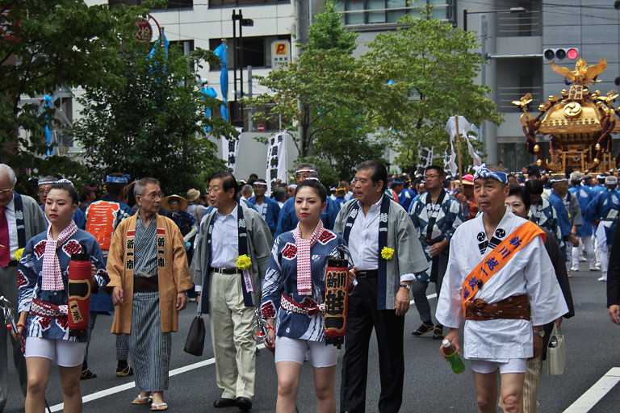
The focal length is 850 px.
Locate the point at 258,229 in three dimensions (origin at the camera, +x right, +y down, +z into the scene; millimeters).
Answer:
(-460, 207, 7641)

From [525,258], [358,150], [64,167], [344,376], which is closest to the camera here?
[525,258]

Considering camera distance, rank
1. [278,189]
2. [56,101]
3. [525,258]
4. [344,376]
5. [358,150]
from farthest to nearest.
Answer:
[56,101]
[358,150]
[278,189]
[344,376]
[525,258]

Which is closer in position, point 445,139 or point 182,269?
point 182,269

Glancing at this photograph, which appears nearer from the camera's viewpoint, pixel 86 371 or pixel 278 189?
pixel 86 371

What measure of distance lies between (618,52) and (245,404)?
47.8 meters

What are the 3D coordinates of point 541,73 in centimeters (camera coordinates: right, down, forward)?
(1417, -814, 5216)

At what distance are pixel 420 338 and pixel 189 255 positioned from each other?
621 centimetres

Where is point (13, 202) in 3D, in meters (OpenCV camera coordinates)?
(-2.48, -0.04, 7.10)

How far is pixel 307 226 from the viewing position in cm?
563

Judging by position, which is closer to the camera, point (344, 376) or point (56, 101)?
point (344, 376)

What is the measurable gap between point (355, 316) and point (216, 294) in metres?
1.42

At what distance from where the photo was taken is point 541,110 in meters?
37.2

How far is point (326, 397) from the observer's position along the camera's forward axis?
17.9 feet

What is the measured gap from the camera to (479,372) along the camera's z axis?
5.20 meters

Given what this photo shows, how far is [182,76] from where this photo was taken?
1605cm

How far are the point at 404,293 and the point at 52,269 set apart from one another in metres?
2.55

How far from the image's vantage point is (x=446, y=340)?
206 inches

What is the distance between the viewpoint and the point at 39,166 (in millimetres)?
12164

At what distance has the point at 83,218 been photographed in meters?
11.6

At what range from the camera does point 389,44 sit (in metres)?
33.9

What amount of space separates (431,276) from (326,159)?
18.3m

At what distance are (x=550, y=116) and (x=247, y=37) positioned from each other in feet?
63.3
